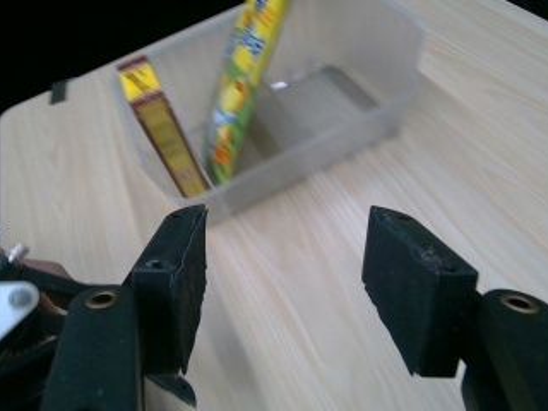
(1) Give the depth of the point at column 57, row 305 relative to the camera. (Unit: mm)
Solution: 174 millimetres.
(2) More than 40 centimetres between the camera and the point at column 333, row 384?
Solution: No.
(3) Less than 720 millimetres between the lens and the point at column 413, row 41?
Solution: Yes.
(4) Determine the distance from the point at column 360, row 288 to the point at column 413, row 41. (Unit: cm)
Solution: 19.8 centimetres.
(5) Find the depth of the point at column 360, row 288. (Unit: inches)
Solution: 10.8 inches.
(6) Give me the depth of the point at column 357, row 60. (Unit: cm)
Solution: 38.6 centimetres.
